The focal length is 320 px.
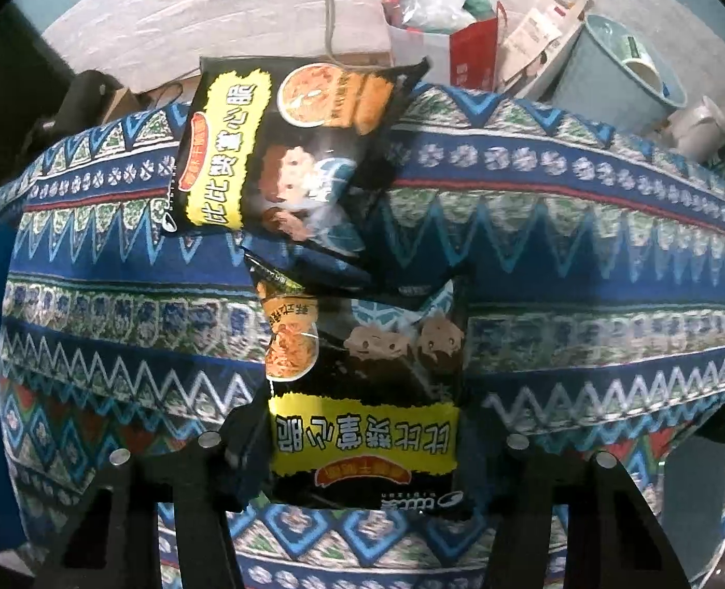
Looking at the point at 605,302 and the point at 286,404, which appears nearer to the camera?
the point at 286,404

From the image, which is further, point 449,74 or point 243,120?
point 449,74

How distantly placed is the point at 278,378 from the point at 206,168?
0.081 m

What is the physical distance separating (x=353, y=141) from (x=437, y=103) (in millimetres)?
60

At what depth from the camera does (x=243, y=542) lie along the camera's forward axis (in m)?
0.113

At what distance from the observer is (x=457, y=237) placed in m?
0.127

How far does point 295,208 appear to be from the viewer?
0.098 metres

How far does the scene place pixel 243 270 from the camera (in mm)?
134

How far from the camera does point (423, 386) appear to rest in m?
0.089

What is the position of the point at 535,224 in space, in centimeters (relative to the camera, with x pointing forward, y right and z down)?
(12.0, 7.4, -3.0)

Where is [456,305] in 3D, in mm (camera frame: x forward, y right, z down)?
(93, 28, 3)

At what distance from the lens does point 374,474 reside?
87 millimetres

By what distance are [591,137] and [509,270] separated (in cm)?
8.6

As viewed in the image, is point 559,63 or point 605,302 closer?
point 605,302

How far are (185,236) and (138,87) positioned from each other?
2.893 feet

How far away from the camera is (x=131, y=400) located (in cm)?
12.5

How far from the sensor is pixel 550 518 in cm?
4.6

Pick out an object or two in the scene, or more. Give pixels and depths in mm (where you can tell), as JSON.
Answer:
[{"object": "pale blue bin", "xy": [616, 73]}, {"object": "red-and-white paper bag", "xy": [445, 31], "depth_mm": 314}]
